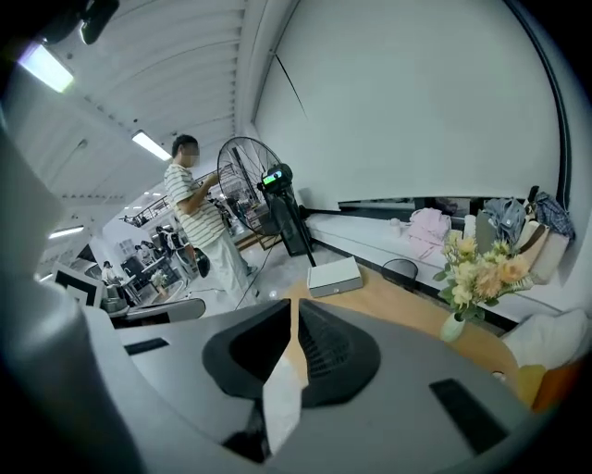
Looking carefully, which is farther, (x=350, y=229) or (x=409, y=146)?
(x=350, y=229)

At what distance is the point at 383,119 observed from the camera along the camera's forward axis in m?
0.658

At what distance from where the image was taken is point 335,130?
1.015 meters

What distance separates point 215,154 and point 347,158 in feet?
12.541

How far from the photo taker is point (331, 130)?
1053mm

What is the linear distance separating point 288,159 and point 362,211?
136.5 cm

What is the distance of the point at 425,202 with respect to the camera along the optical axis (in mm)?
745

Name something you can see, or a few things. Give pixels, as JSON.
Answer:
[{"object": "white tea bag", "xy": [281, 403]}]

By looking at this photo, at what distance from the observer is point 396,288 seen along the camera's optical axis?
0.486 meters

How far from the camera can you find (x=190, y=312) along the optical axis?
130 mm

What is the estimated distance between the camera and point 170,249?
245.8 centimetres

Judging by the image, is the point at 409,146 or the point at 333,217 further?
the point at 333,217

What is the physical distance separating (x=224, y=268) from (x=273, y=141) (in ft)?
7.055

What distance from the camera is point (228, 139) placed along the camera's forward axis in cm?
313.1

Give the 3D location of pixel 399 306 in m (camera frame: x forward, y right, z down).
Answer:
(0.413, 0.361, 0.255)

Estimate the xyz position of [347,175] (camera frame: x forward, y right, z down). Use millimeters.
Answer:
(1193, 443, -561)

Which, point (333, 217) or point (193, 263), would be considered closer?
point (333, 217)

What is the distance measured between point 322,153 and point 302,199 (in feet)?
3.217
